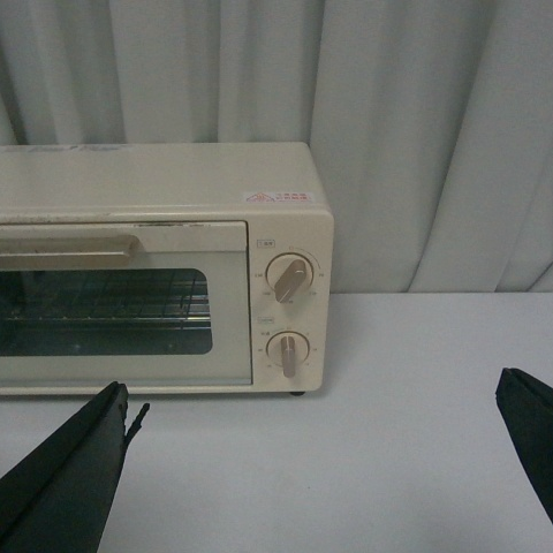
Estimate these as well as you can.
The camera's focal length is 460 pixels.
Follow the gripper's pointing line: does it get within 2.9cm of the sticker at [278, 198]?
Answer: No.
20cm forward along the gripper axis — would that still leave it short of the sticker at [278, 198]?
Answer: Yes.
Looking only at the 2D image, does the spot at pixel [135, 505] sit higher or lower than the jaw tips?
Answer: Lower.
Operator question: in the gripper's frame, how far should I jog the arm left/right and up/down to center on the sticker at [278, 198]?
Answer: Right by 0.7cm; down by 5.0cm.
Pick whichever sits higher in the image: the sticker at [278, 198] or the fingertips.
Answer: The sticker at [278, 198].
